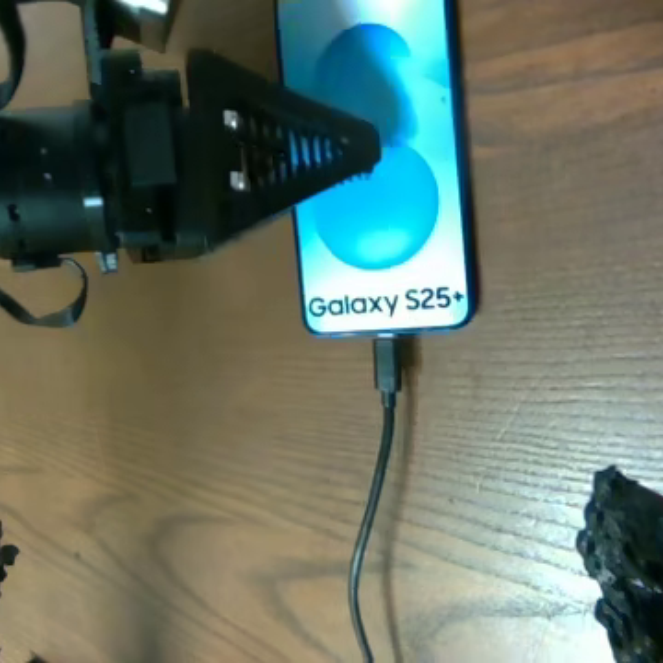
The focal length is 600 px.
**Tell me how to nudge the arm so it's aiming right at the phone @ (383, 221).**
49 millimetres to the right and 6 millimetres up

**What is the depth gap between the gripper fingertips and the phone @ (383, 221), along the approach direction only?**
182 millimetres

